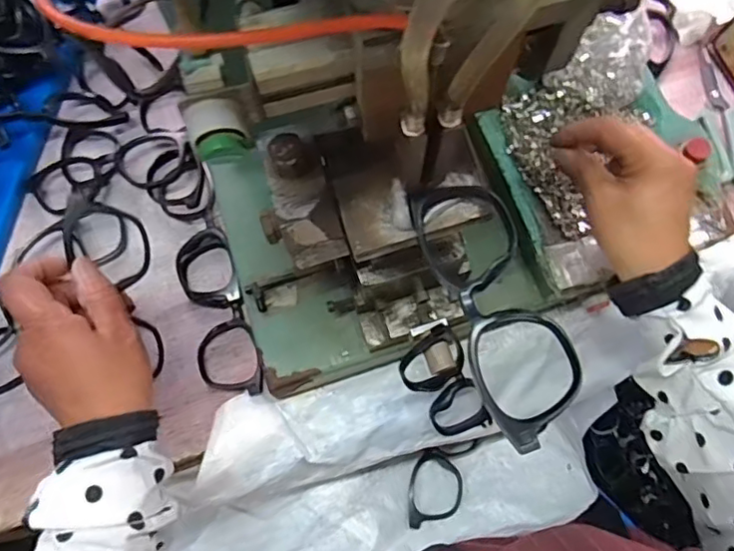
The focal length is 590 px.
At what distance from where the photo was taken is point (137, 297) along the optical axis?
0.482 metres

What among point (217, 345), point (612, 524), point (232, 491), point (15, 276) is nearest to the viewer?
point (15, 276)

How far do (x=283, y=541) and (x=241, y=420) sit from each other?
0.433 feet

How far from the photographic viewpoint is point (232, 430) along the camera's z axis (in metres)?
0.433

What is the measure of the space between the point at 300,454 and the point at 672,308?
10.78 inches

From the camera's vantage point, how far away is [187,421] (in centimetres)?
45.6

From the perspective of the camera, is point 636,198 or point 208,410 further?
point 208,410

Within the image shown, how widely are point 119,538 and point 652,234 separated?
1.133 ft

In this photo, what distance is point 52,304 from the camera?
341mm

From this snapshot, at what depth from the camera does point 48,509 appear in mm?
329

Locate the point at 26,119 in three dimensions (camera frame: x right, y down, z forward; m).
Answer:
(-0.284, -0.131, 0.507)

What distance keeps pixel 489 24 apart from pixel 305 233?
0.464 feet

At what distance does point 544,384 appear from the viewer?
0.477m

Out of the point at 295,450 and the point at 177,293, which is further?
the point at 177,293

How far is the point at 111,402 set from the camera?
0.347 meters

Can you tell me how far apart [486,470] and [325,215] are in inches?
13.50

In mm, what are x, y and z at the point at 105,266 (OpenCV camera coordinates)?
(-211, -8, 486)

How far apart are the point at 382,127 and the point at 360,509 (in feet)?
1.193

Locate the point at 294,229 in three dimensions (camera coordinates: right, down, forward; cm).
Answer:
(-3.7, -2.4, 30.1)

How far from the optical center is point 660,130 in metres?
0.457

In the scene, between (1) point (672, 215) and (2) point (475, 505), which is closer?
(1) point (672, 215)

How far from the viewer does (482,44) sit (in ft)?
0.675

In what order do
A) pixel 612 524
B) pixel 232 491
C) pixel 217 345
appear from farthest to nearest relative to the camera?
1. pixel 612 524
2. pixel 217 345
3. pixel 232 491
